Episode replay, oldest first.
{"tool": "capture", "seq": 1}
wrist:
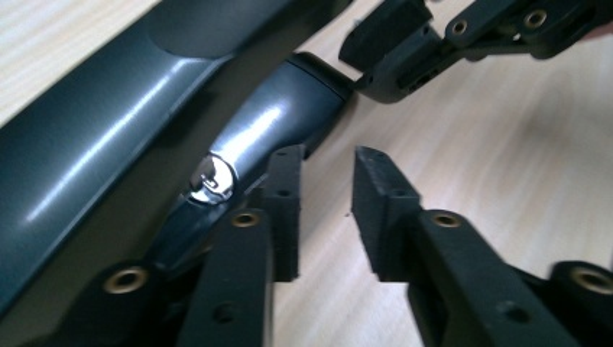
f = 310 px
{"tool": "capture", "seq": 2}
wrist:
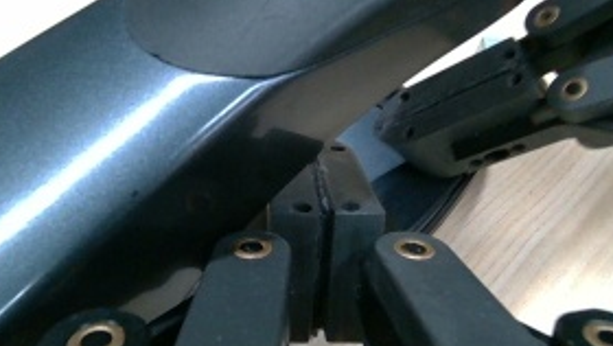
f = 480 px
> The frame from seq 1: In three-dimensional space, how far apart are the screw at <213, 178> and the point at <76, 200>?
approximately 75 mm
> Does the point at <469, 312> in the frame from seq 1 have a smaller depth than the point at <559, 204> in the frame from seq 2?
yes
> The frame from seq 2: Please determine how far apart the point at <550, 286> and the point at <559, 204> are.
approximately 30 mm
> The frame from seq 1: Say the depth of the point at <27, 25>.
approximately 191 mm
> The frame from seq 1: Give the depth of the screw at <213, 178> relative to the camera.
approximately 145 mm
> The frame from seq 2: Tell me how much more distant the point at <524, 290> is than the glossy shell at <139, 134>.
approximately 89 mm
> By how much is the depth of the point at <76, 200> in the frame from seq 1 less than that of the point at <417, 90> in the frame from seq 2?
58 mm
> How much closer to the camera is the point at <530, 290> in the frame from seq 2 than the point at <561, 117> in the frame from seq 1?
67 mm
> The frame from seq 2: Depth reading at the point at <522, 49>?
approximately 112 mm
